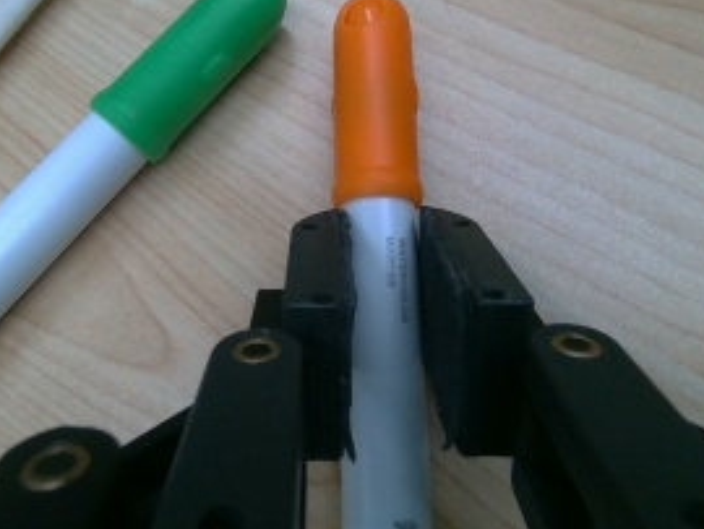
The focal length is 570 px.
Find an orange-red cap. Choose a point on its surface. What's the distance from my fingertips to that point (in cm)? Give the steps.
Where the fingertips would meet: at (377, 252), depth ≈ 11.2 cm
Orange-red cap: at (374, 63), depth ≈ 9.4 cm
Forward = object depth − fingertip depth = 9.4 − 11.2 = -1.8 cm
Right of the fingertips ≈ -0.2 cm
Down from the fingertips ≈ -3.2 cm
Straight-line distance = √(forward² + right² + down²) = √((-1.8)² + (-0.2)² + (-3.2)²) = 3.7 cm
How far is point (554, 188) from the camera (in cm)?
11.8
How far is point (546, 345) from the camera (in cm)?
6.7
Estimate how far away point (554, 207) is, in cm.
11.7
